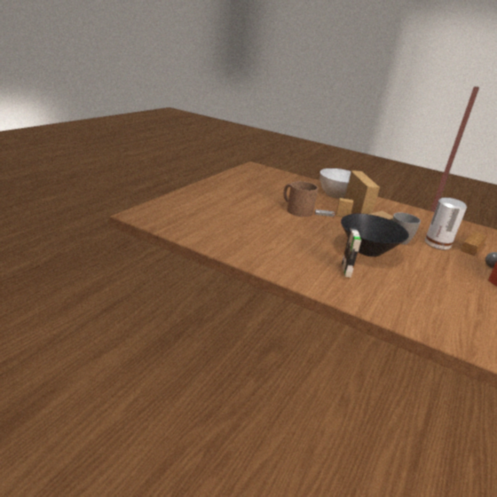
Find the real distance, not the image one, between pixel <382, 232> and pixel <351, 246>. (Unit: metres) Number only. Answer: 0.214
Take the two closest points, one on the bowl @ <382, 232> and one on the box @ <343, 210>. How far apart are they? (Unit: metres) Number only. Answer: 0.110
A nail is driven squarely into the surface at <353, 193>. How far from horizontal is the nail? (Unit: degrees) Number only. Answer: 0
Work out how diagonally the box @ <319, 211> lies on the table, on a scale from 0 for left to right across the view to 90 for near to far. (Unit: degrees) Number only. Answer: 3
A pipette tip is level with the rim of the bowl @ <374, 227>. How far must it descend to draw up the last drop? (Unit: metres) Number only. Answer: 0.059
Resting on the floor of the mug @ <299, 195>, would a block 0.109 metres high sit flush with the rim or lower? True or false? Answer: false
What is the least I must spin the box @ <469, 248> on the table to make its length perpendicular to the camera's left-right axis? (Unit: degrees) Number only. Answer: 37
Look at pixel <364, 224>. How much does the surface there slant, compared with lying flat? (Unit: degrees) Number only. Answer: 53
